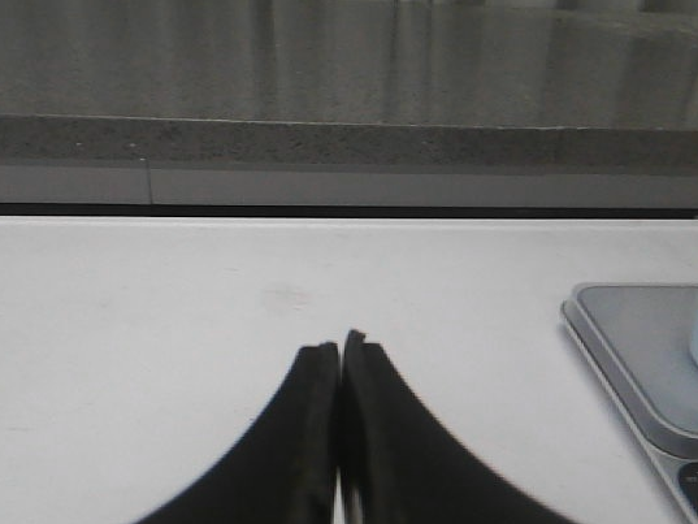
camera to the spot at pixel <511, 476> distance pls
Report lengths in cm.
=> 35.7 cm.
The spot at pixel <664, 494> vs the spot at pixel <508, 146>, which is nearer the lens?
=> The spot at pixel <664, 494>.
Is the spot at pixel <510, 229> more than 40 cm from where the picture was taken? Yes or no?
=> Yes.
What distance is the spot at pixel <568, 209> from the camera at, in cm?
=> 62.6 cm.
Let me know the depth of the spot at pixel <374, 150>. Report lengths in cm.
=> 55.1 cm.
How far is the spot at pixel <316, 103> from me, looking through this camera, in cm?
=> 57.8 cm.
